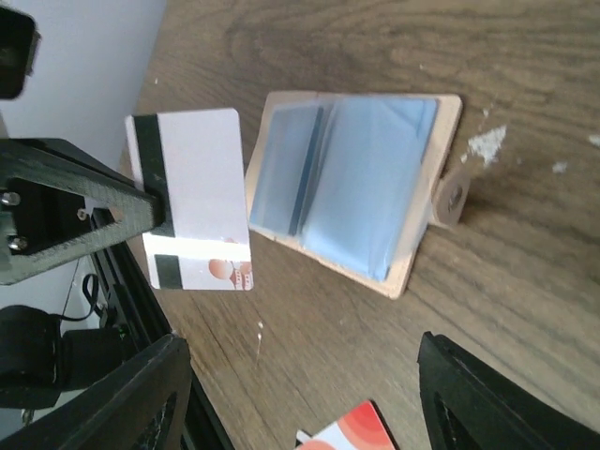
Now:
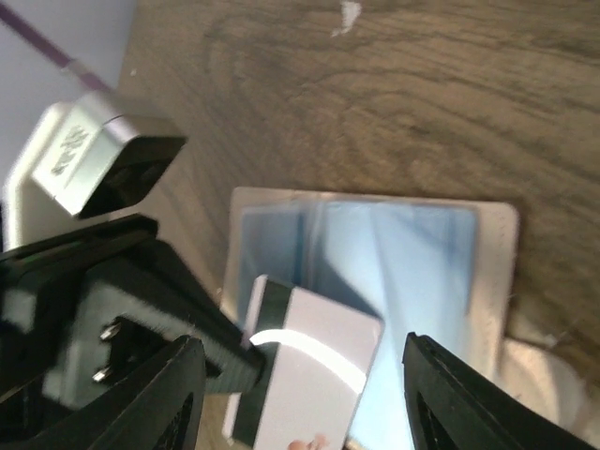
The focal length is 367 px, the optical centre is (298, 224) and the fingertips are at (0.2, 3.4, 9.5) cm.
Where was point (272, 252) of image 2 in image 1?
[293, 136]
